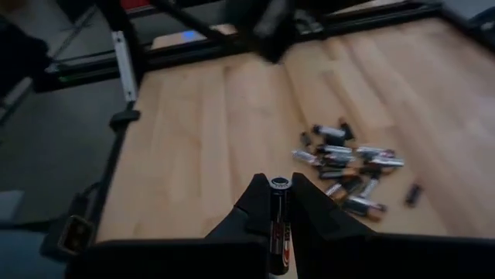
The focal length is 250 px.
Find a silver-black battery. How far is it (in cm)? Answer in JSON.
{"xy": [281, 184], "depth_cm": 9.3}
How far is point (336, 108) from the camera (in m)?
0.444
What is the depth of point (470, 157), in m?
0.345
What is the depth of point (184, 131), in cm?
45.8
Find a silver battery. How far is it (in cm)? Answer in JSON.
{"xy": [302, 155], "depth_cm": 37.9}
